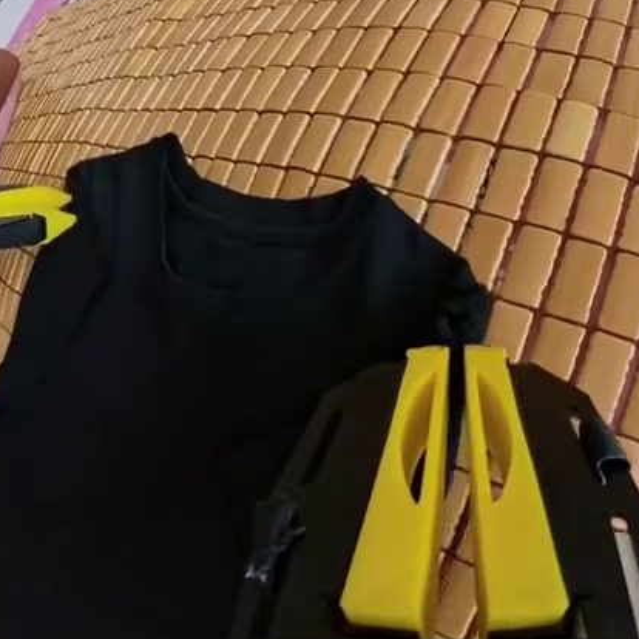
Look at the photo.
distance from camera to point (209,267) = 30.0 cm
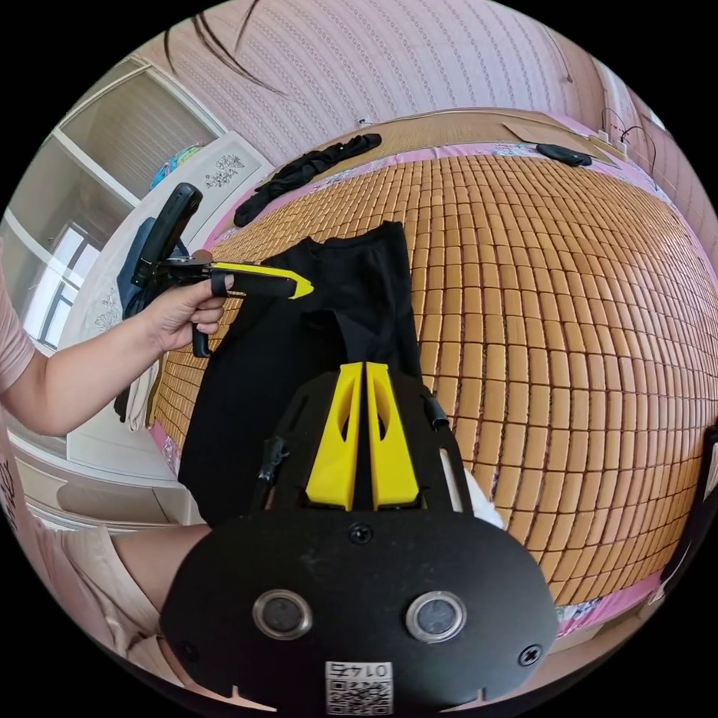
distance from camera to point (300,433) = 7.5 cm
